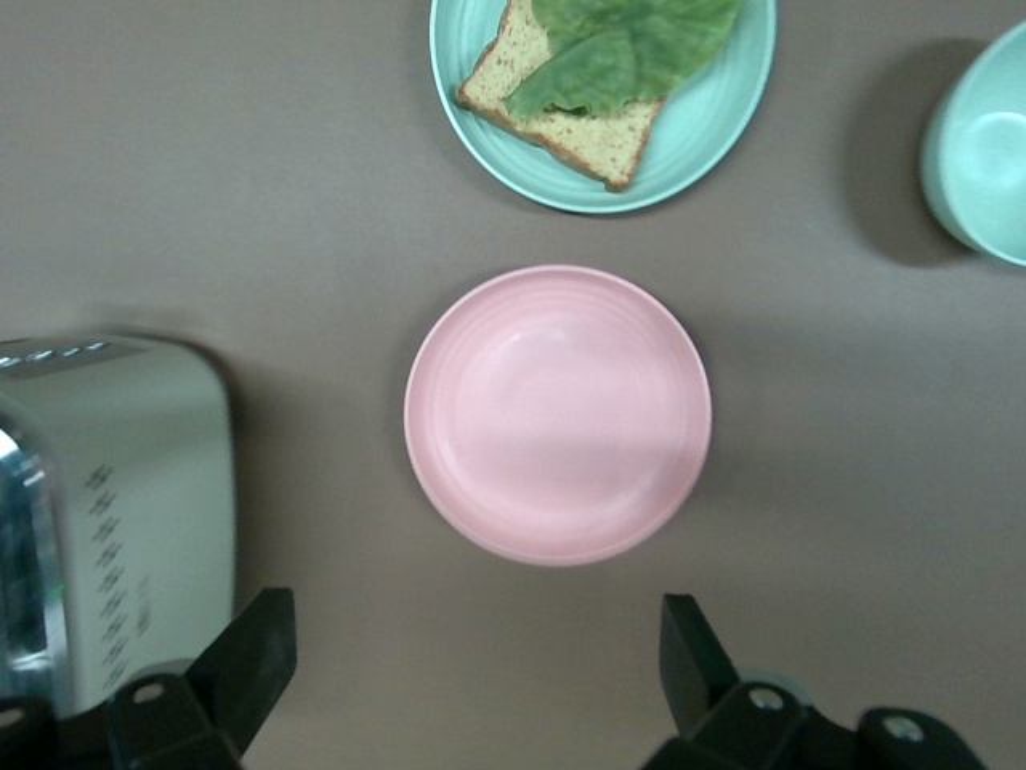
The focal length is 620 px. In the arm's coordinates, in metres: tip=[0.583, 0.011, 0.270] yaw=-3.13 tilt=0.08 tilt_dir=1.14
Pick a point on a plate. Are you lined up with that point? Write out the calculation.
Plate: at (557, 416)
Going straight down, the gripper lands at: (516, 420)
Error right in the image ~ 0.028 m
Error up in the image ~ 0.002 m
Image right, in the arm's axes = (cos(yaw), sin(yaw)) = (cos(-3.13), sin(-3.13)) = (-1.000, -0.012)
Image up, in the arm's axes = (-sin(yaw), cos(yaw)) = (0.012, -1.000)
Move = error right * image right + error up * image up = 0.028 * (-1.000, -0.012) + 0.002 * (0.012, -1.000) = (-0.028, -0.002) m
Target = tip + move = (0.583, 0.011) + (-0.028, -0.002) = (0.555, 0.009) m
Length of the move = sqrt((-0.028)**2 + (-0.002)**2) = 0.028 m
Lined up (within 0.02 m)? 0.028 >= 0.02, so no
